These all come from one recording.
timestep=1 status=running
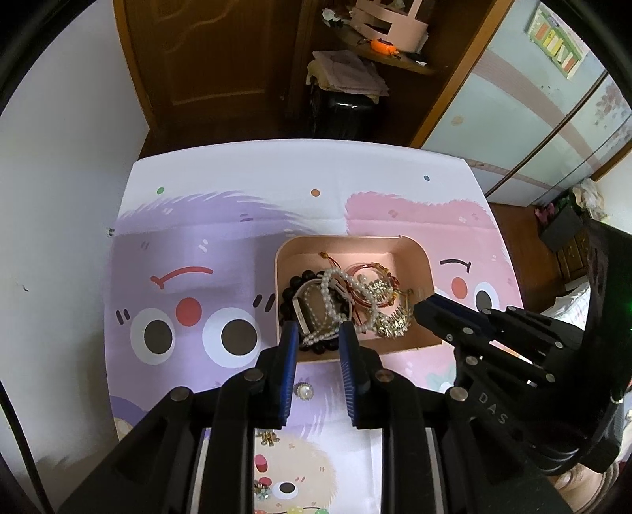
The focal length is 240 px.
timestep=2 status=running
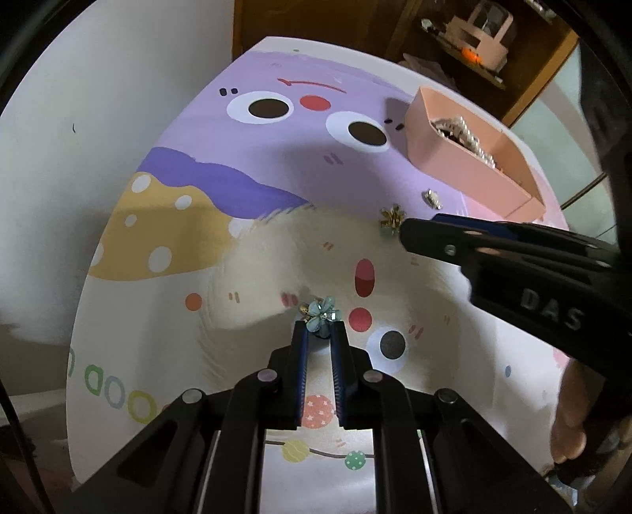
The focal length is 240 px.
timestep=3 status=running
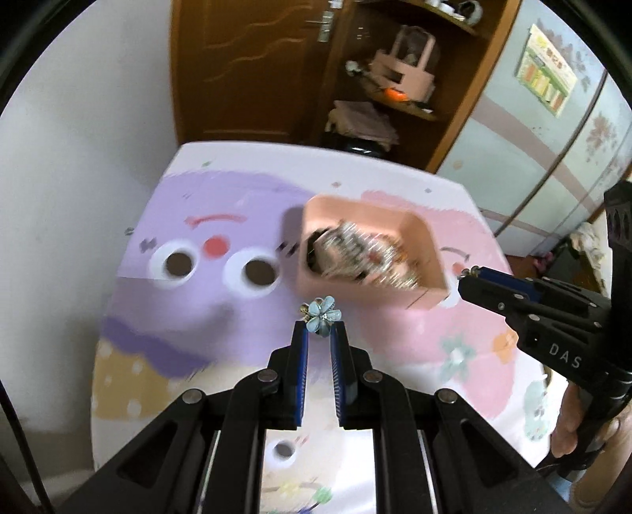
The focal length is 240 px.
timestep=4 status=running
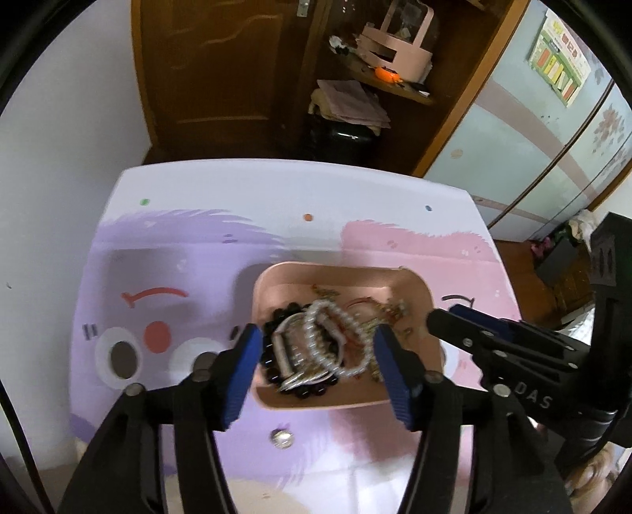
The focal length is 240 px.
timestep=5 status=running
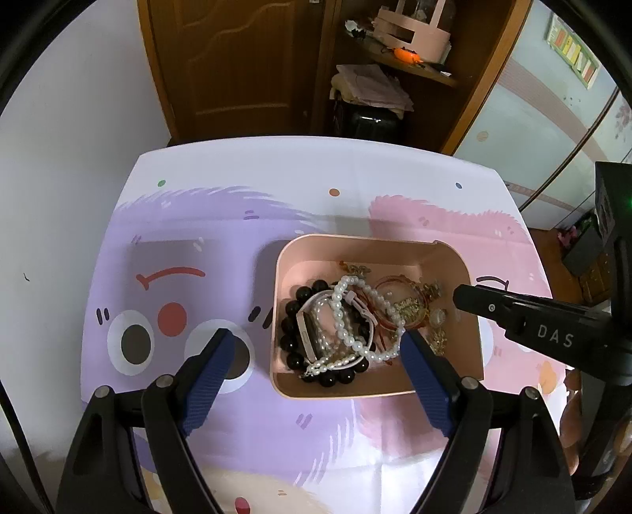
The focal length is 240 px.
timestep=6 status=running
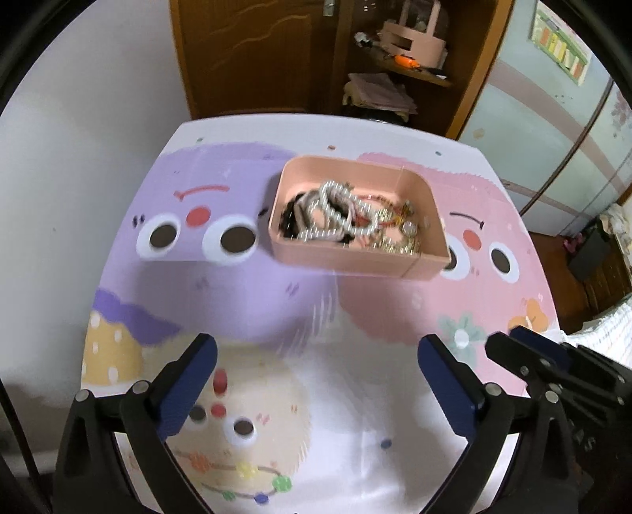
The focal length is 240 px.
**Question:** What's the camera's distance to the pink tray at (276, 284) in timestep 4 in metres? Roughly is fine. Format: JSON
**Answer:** {"answer_m": 0.25}

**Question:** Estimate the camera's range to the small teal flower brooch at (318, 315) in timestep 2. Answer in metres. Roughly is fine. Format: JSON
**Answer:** {"answer_m": 0.13}

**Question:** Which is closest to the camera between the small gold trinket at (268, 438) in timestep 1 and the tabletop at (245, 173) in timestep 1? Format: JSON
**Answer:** {"answer": "small gold trinket"}

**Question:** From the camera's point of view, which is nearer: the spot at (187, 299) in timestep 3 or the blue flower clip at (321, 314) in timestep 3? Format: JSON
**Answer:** {"answer": "blue flower clip at (321, 314) in timestep 3"}

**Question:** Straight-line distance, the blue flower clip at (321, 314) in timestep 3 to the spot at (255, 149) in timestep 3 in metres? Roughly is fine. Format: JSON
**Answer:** {"answer_m": 0.39}

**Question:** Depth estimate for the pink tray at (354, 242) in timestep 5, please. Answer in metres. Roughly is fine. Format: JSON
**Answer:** {"answer_m": 0.21}

